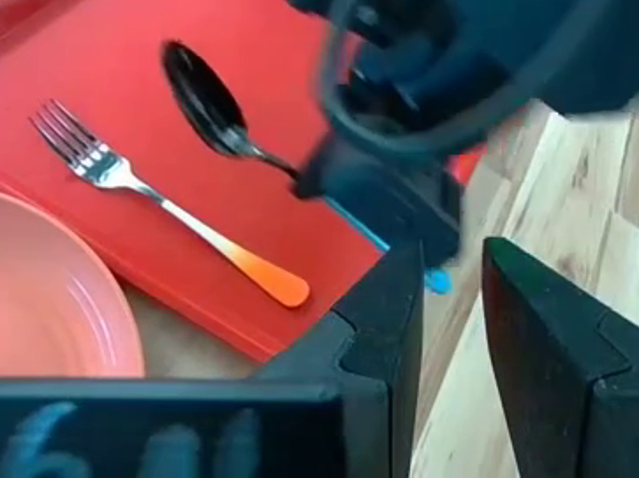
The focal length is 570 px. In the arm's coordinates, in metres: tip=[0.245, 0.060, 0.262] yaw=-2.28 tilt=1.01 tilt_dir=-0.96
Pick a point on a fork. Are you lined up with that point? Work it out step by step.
Fork: at (157, 197)
Where the gripper would land, going straight down: (248, 460)
Gap right in the image ~ -0.084 m
Gap up in the image ~ 0.148 m
Image right, in the arm's axes = (cos(yaw), sin(yaw)) = (cos(-2.28), sin(-2.28)) = (-0.651, -0.759)
Image up, in the arm's axes = (-sin(yaw), cos(yaw)) = (0.759, -0.651)
Move = gap right * image right + gap up * image up = -0.084 * (-0.651, -0.759) + 0.148 * (0.759, -0.651) = (0.167, -0.033) m
New position = tip + move = (0.245, 0.060) + (0.167, -0.033) = (0.412, 0.027) m
Distance to move = sqrt(0.167**2 + (-0.033)**2) = 0.170 m
Lined up (within 0.02 m)? 0.170 >= 0.02, so no
